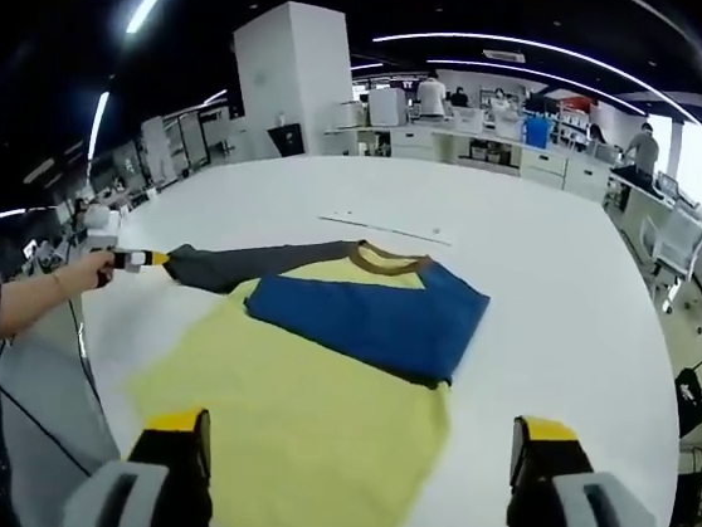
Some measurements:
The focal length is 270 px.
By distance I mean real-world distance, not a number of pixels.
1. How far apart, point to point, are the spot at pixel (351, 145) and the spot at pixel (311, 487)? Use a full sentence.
The 3D distance between the spot at pixel (351, 145) and the spot at pixel (311, 487) comes to 343.5 centimetres.
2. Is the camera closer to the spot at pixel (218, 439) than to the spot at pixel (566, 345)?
Yes.
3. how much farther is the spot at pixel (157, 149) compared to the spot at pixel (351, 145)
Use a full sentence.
The distance from the camera to the spot at pixel (157, 149) minus the distance to the spot at pixel (351, 145) comes out to 144.2 centimetres.
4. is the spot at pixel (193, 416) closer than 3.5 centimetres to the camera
No.
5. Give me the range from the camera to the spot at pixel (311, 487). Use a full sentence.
The camera sees the spot at pixel (311, 487) at a depth of 15.8 centimetres.
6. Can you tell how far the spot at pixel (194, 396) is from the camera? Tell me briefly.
The depth of the spot at pixel (194, 396) is 23.8 centimetres.
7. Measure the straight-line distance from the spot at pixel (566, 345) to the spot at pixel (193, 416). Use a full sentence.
The segment joining the spot at pixel (566, 345) and the spot at pixel (193, 416) has a length of 36.9 centimetres.
